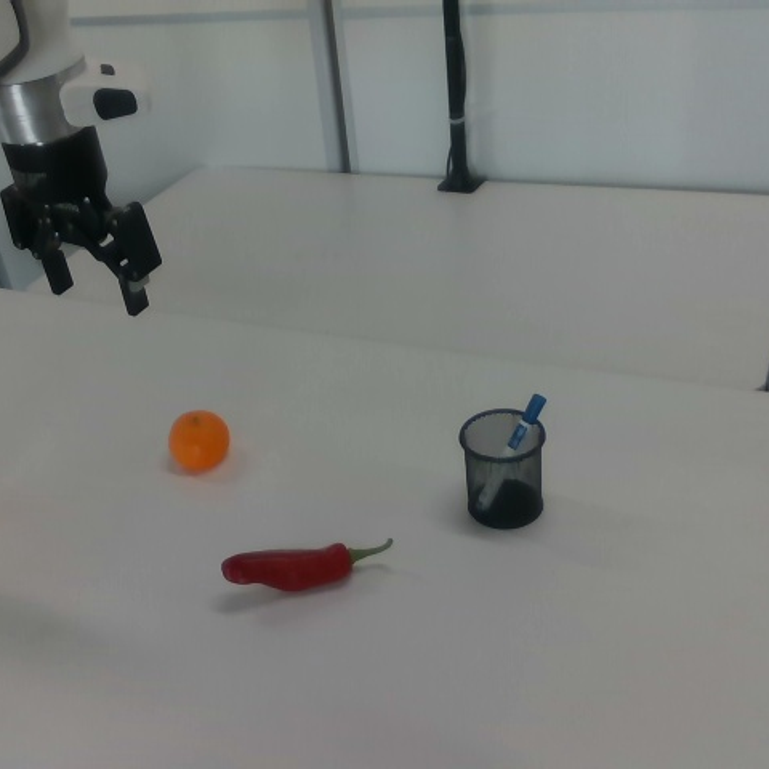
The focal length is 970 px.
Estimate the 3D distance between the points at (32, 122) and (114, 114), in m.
0.062
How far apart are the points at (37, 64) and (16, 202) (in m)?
0.164
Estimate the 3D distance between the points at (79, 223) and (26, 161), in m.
0.070
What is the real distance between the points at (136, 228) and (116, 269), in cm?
4.5
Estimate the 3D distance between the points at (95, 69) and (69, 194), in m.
0.099
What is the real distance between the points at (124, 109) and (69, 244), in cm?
14.0
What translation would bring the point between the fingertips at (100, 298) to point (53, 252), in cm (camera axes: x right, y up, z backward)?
-4.2, 4.2, 0.2
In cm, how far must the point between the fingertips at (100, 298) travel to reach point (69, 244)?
6.3
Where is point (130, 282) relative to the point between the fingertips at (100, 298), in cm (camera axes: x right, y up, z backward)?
3.8, 0.9, 5.0
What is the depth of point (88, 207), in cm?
79.6
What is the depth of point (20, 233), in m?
0.867
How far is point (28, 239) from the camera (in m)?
0.874
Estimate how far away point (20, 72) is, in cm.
71.1
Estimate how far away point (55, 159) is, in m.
0.761
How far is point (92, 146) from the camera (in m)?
0.781
